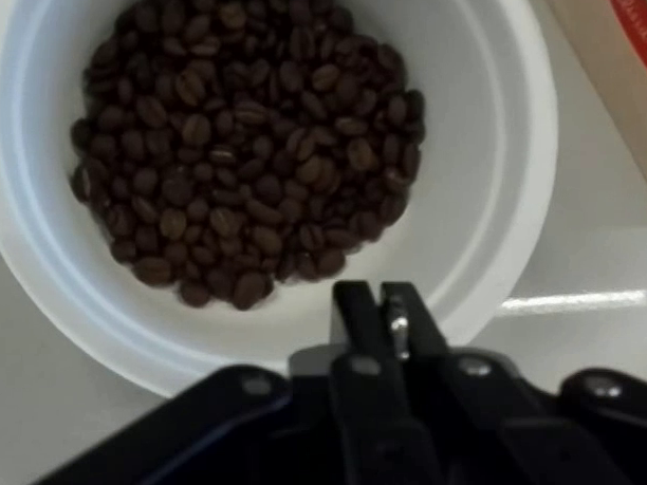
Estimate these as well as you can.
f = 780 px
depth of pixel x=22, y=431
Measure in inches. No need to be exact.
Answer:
9 in.
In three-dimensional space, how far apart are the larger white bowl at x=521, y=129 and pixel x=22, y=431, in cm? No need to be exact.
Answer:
17 cm.
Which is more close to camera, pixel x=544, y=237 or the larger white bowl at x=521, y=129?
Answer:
The larger white bowl at x=521, y=129.
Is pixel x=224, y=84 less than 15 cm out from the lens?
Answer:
No.
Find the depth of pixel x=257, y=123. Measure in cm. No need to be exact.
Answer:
24 cm.
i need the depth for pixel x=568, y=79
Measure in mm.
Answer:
286 mm.
